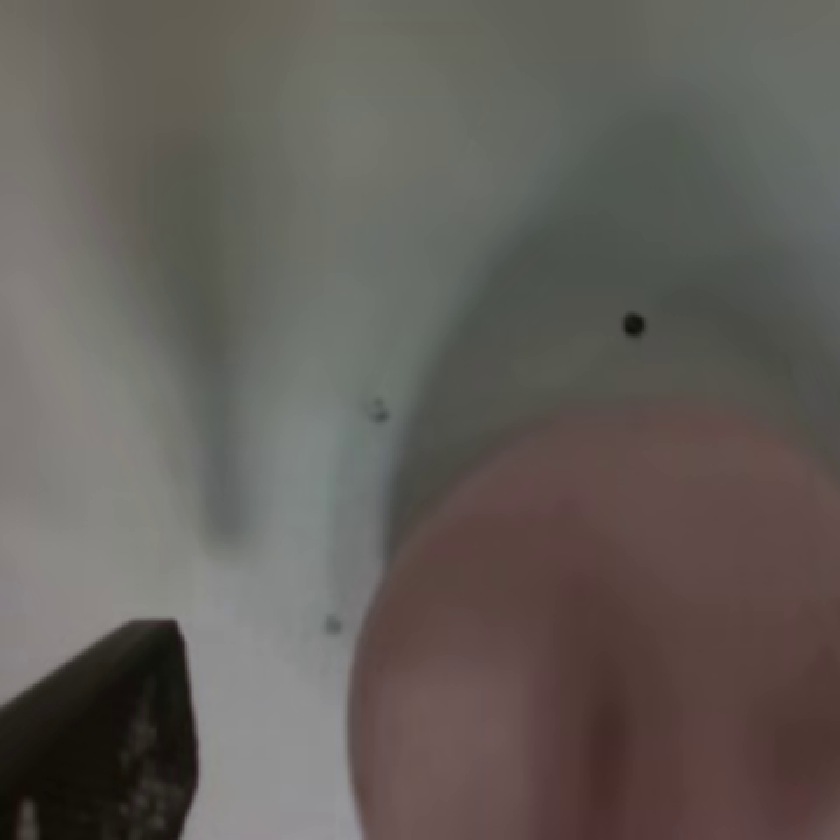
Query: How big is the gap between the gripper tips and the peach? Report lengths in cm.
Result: 1.0 cm.
